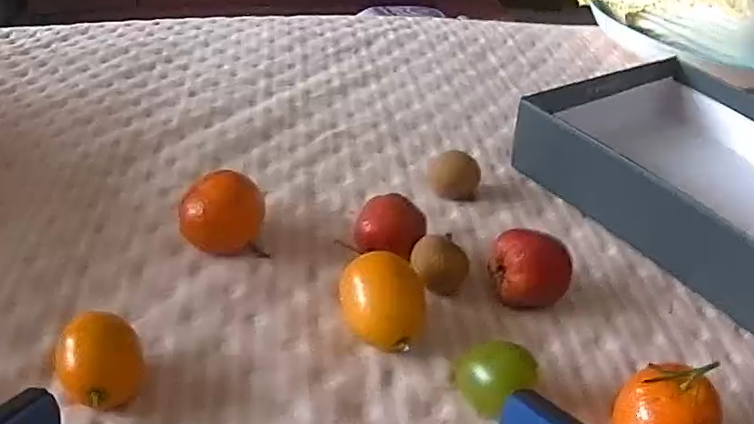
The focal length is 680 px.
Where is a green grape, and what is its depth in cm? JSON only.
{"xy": [495, 375], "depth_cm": 21.8}
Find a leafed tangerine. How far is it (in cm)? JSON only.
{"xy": [668, 407], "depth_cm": 19.1}
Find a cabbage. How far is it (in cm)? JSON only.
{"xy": [682, 4], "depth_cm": 48.7}
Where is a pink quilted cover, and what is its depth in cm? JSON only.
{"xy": [285, 104], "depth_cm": 42.5}
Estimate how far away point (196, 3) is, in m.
1.781
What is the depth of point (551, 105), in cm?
35.6
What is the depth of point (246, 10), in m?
1.789
